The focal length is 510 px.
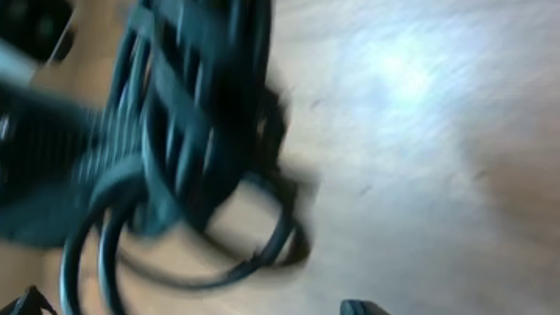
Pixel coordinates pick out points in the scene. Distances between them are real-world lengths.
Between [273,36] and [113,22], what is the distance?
1.298 ft

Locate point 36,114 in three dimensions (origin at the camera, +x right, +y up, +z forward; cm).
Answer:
(-9.9, 1.7, 19.4)

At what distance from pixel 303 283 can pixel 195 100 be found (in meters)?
0.280

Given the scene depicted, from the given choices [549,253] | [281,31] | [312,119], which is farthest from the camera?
[281,31]

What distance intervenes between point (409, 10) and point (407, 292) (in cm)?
18.5

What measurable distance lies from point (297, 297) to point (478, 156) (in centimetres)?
17.2

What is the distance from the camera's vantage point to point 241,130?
5.99 inches

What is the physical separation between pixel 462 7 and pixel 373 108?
0.278ft

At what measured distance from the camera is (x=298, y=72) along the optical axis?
429 millimetres

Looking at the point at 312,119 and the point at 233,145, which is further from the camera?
the point at 312,119

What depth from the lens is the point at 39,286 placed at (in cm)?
85.6

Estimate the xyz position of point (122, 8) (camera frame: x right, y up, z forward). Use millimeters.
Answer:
(-236, 224, 726)

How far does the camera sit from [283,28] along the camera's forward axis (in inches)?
17.69

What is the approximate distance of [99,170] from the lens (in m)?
0.184

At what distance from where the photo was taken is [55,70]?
0.847 meters

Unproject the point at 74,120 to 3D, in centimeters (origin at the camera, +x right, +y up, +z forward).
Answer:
(-8.3, 1.5, 19.3)

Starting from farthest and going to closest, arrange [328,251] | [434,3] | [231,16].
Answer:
[328,251] → [434,3] → [231,16]

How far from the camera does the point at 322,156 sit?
0.400 metres

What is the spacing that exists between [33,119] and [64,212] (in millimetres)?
41

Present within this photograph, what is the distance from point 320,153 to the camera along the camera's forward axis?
0.402 meters

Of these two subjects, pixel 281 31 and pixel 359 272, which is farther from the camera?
pixel 281 31

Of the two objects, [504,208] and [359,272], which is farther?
[359,272]

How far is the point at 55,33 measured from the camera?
243mm
